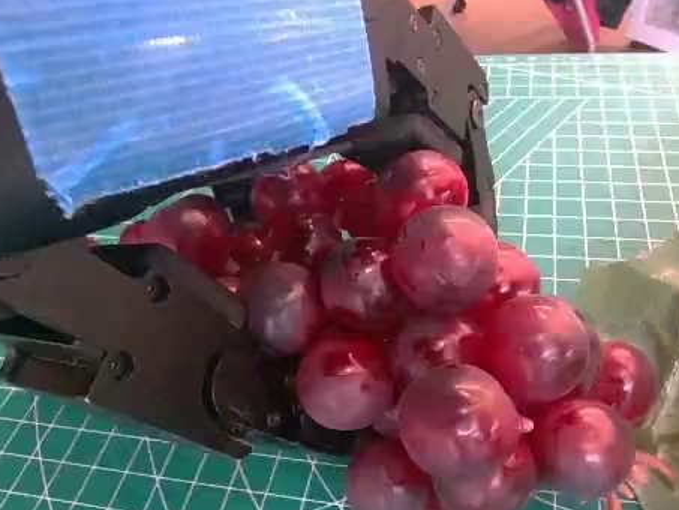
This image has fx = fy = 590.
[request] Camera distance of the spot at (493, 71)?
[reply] 26.4 cm
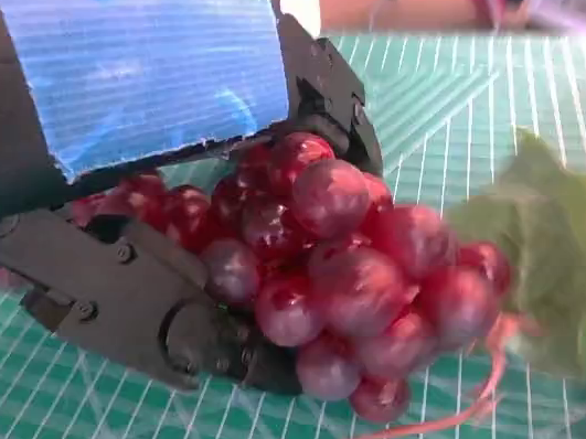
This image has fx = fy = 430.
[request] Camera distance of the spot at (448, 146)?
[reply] 18.7 cm
